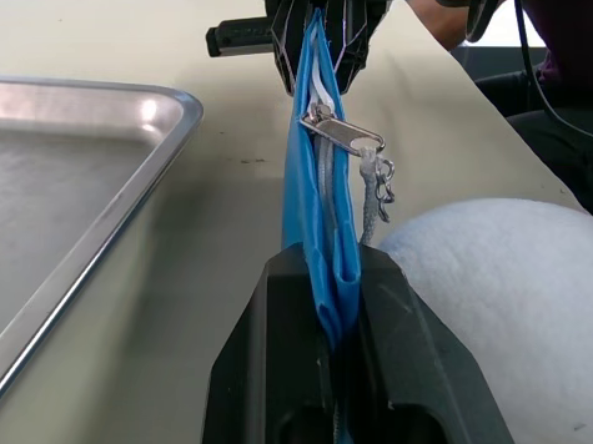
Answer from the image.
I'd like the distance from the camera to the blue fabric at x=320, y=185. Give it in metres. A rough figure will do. Close to 0.09m.
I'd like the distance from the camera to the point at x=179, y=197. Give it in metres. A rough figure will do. Close to 0.23m.
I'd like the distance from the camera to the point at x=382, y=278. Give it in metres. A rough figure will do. Close to 0.07m.
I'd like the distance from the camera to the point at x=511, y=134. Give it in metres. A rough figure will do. Close to 0.29m.
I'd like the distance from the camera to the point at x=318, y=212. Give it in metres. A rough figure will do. Close to 0.08m.
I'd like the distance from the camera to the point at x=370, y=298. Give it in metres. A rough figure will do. Close to 0.07m.
